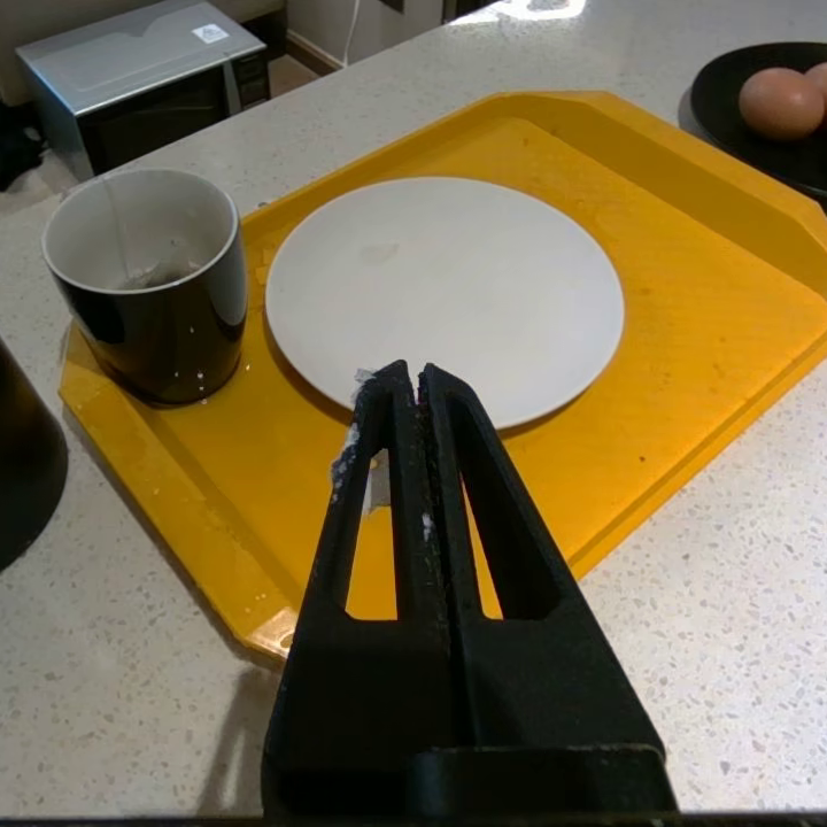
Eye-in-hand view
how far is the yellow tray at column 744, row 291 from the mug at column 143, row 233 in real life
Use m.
approx 0.355 m
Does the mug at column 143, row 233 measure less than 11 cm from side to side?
yes
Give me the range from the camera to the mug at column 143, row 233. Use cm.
It's roughly 38.1 cm from the lens.
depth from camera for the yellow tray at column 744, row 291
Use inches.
Depth: 17.9 in.
